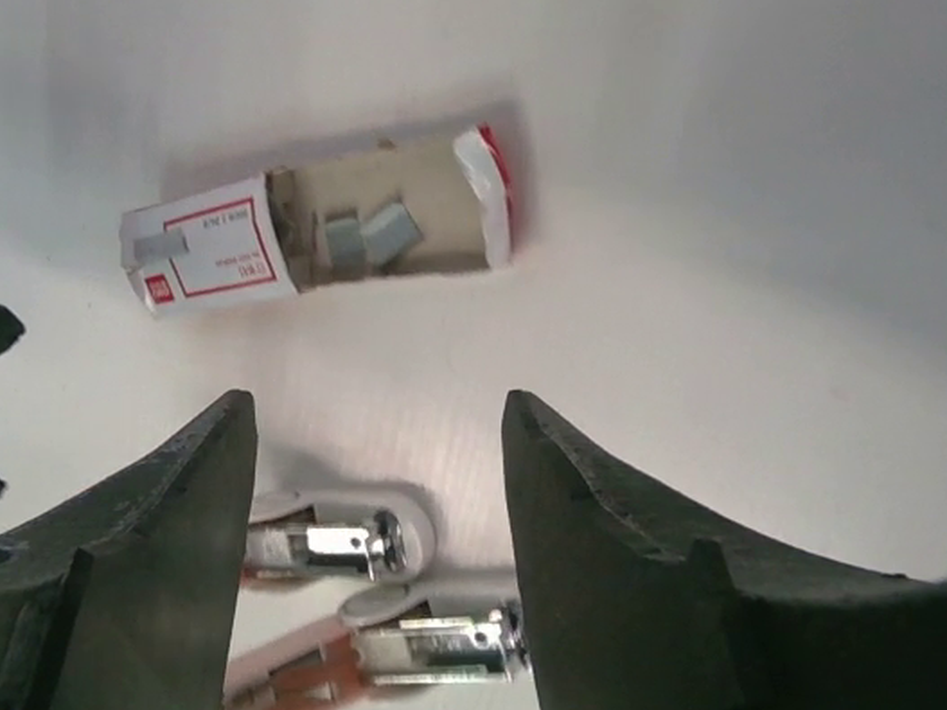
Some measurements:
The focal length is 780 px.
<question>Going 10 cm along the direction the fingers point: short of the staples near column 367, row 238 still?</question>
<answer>No.</answer>
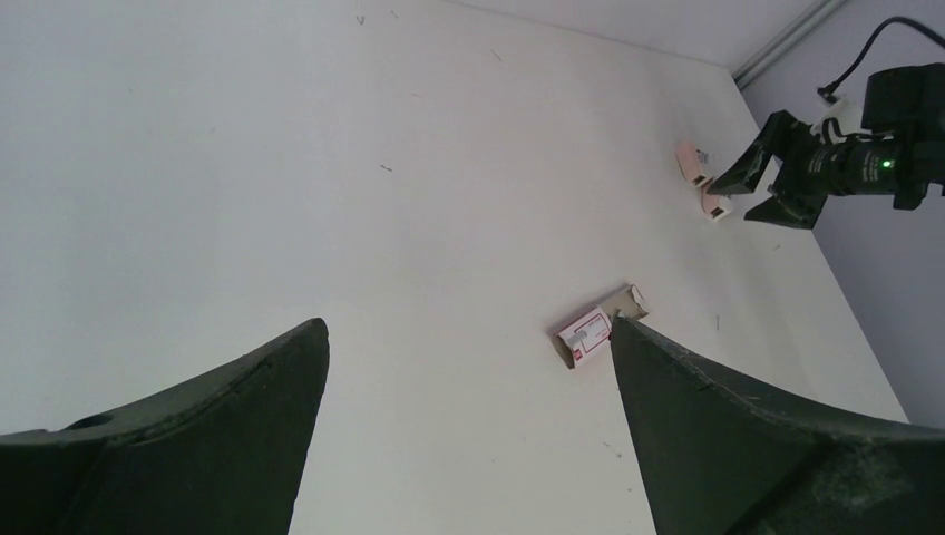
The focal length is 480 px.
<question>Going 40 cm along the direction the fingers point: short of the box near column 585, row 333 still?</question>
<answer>No.</answer>
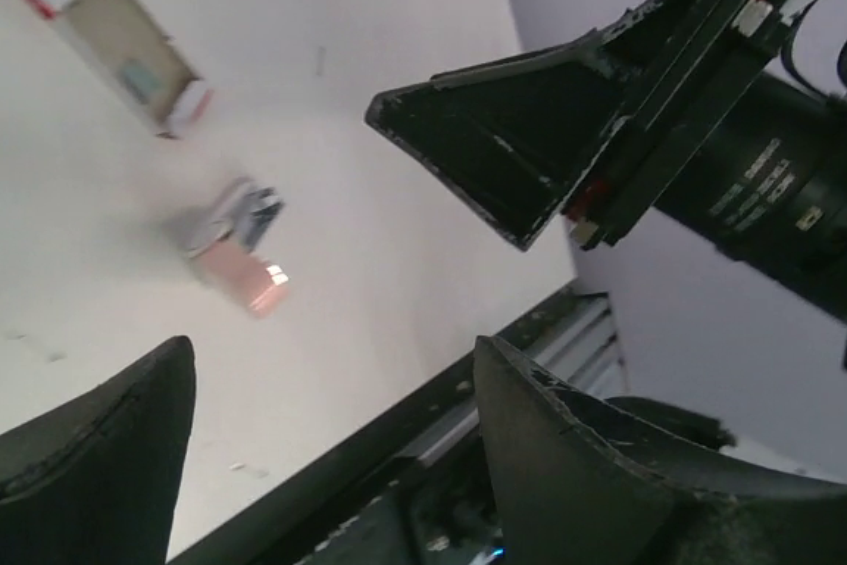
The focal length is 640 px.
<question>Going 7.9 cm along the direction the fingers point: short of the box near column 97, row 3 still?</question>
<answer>Yes.</answer>
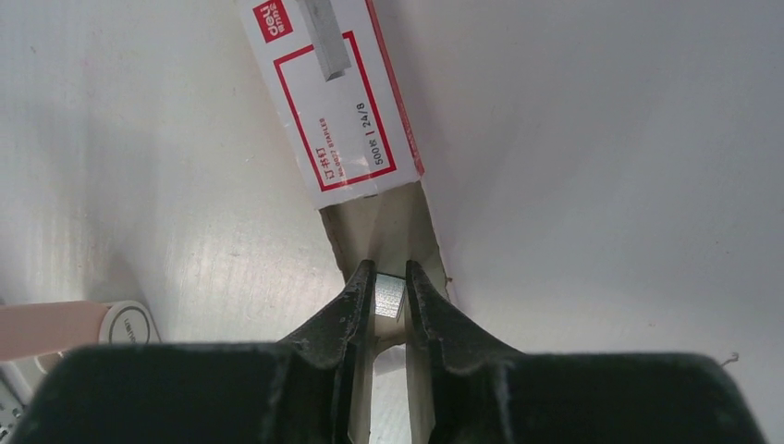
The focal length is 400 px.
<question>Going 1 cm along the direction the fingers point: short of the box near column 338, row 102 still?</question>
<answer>Yes.</answer>
